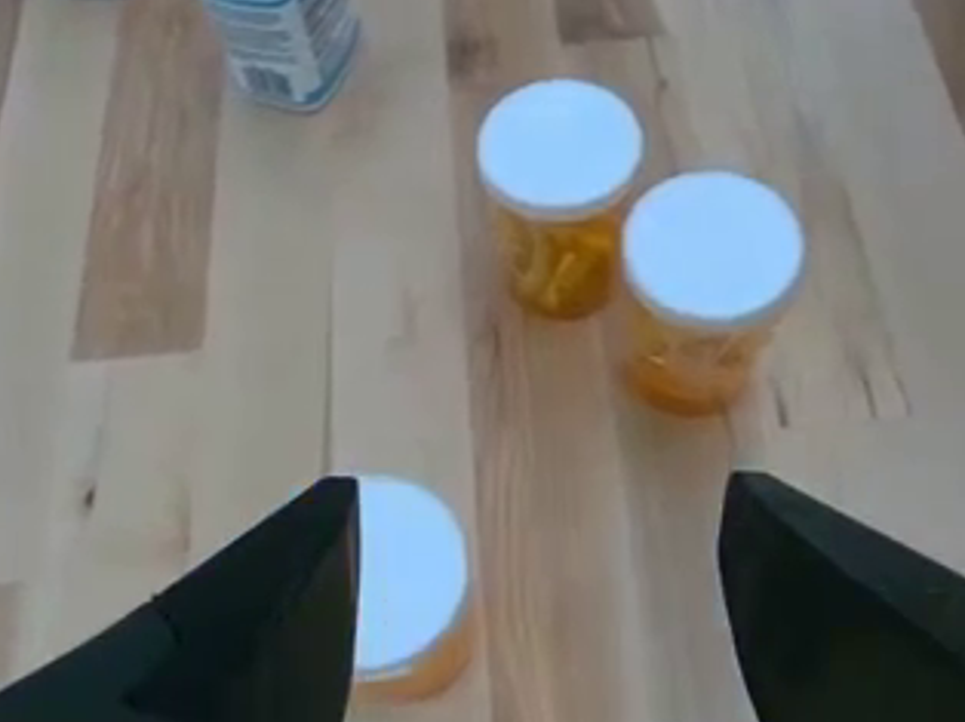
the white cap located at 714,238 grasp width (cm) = 4.4
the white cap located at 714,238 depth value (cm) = 25.6
